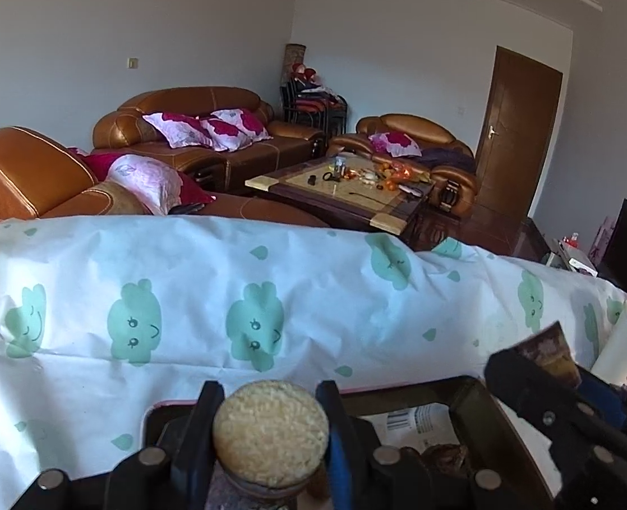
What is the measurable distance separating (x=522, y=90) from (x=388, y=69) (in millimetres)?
1734

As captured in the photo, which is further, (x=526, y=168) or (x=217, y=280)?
(x=526, y=168)

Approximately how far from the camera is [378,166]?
85.52 inches

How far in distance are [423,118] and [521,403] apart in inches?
167.60

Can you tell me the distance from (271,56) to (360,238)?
14.386 feet

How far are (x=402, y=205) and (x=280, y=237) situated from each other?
61.27 inches

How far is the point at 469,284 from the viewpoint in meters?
0.288

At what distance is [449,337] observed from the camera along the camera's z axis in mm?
283

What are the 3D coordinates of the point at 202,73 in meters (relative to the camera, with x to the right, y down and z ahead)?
(-1.008, -1.822, 2.905)

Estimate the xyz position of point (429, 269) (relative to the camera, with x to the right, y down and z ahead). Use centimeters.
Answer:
(10.3, 1.0, 29.2)

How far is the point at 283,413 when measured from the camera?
9.0cm

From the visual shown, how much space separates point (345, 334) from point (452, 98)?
4.368m

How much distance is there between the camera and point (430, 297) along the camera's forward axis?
27.5 cm

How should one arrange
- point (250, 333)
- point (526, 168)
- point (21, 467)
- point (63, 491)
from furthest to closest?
point (526, 168) > point (250, 333) > point (21, 467) > point (63, 491)

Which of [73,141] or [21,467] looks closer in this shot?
[21,467]

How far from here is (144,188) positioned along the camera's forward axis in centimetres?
111.2

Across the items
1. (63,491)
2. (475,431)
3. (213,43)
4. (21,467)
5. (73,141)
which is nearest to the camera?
(63,491)

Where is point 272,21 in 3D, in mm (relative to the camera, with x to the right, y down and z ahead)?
(-396, -2985, 3586)

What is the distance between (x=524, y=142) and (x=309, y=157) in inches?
109.38

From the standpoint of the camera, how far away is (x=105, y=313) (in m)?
0.222

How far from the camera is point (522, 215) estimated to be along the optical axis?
3930 mm

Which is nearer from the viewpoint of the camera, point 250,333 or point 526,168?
point 250,333

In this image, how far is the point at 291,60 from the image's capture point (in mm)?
4093
